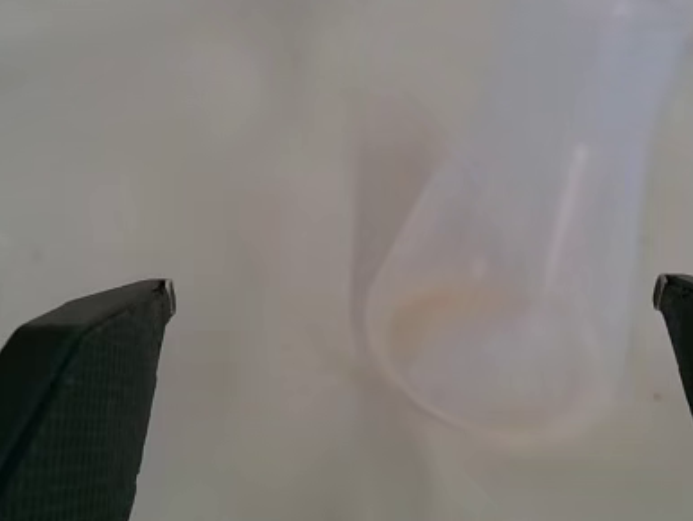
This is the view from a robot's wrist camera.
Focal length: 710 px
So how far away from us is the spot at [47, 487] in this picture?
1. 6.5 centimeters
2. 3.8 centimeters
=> 1
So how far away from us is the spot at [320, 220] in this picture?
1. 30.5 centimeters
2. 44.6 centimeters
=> 1
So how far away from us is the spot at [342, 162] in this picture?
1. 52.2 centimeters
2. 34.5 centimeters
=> 2
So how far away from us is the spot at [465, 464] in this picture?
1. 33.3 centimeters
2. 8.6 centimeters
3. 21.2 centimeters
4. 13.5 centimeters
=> 3
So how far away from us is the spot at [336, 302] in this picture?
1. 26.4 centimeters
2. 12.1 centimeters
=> 1
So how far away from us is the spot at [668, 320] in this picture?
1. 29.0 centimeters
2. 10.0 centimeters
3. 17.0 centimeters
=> 2
